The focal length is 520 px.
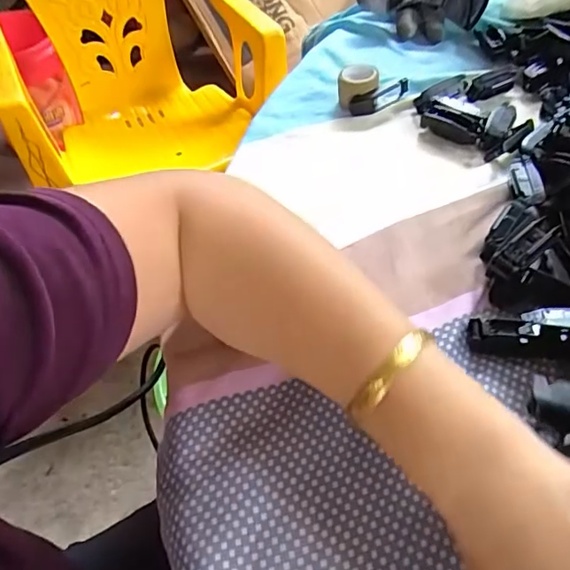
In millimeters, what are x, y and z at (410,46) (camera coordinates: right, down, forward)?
(126, -240, 522)

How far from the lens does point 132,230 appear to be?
286 millimetres

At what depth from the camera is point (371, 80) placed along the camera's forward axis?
44.4 centimetres

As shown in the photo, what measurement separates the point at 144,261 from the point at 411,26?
38.5 cm

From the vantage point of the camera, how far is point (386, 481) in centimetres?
25.7

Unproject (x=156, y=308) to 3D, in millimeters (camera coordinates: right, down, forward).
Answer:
(-75, 14, 304)

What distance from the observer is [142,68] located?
1396 mm

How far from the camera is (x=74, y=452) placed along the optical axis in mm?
1114

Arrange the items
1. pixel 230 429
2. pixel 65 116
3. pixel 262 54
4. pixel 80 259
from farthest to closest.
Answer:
pixel 65 116
pixel 262 54
pixel 230 429
pixel 80 259

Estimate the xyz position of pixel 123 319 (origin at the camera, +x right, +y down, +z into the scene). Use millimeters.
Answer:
(-73, 15, 236)

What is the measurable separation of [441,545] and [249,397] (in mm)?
118

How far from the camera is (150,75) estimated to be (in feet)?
4.642

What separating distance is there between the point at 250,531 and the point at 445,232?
221mm

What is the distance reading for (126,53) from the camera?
1372 millimetres

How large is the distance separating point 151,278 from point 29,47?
5.262 ft

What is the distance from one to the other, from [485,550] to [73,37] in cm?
141.7

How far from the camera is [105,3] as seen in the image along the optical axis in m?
1.246

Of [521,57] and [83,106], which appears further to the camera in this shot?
[83,106]

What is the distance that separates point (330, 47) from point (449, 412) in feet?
1.454

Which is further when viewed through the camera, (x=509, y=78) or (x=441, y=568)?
(x=509, y=78)

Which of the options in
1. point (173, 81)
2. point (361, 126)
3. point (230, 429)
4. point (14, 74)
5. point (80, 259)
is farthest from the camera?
point (173, 81)

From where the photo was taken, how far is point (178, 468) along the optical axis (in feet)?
0.888
